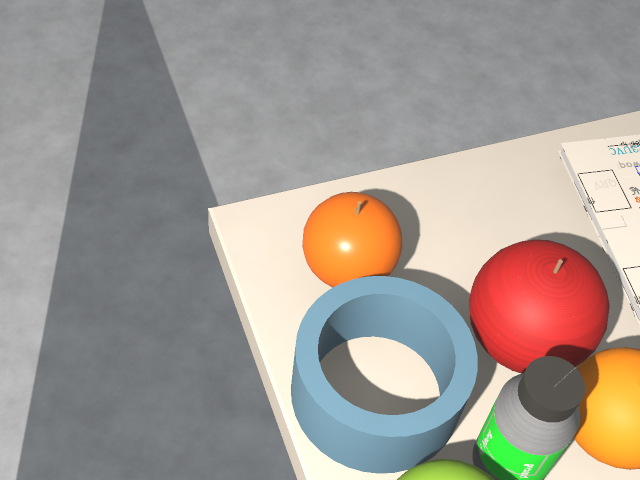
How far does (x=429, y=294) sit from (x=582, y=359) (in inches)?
3.70

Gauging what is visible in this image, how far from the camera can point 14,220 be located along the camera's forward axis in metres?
1.584

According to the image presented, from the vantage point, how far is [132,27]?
1893mm

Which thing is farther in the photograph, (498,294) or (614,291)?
(614,291)

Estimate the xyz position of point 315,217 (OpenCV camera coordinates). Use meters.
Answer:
(-0.003, -0.014, 0.564)

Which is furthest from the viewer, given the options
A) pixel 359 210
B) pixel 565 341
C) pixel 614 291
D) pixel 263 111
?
pixel 263 111

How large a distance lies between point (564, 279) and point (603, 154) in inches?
7.20

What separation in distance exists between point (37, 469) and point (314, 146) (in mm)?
756

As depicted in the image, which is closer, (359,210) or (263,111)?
(359,210)

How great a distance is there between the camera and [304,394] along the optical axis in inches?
19.76

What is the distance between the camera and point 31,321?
1470 millimetres

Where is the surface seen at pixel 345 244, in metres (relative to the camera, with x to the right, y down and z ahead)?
(0.015, 0.003, 0.549)

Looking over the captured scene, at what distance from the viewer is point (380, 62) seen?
188.6 centimetres

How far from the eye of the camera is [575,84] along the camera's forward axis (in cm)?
189.1

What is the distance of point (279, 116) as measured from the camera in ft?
5.825

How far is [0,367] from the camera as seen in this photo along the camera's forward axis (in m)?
1.418

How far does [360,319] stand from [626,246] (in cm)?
19.5

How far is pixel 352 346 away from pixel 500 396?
0.115 metres

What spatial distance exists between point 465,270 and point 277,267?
0.122 meters

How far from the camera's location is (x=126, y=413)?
1389mm

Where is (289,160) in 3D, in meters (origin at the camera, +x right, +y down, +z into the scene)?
(-0.056, -0.146, 1.711)

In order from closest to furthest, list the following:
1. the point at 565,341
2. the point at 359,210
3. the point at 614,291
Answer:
the point at 565,341, the point at 359,210, the point at 614,291
